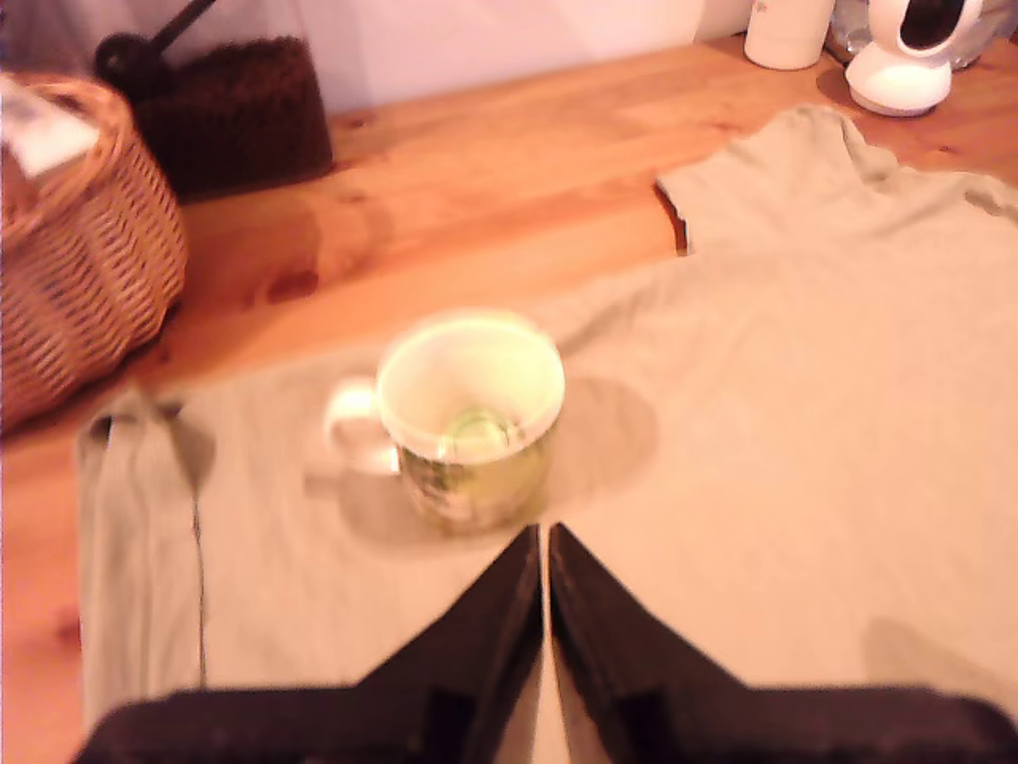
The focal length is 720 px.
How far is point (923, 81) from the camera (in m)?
0.580
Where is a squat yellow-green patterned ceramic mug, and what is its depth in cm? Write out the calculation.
Location: (465, 397)
Endpoints: (407, 486), (517, 316)
Span in the image = sqrt((517 - 407)^2 + (486 - 316)^2) = 202 px
Real span ≈ 9.3 cm
Depth = focal length * real span / span in the image = 720 * 9.3 / 202 = 33.1 cm
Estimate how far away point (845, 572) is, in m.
0.331
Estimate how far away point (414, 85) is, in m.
0.641
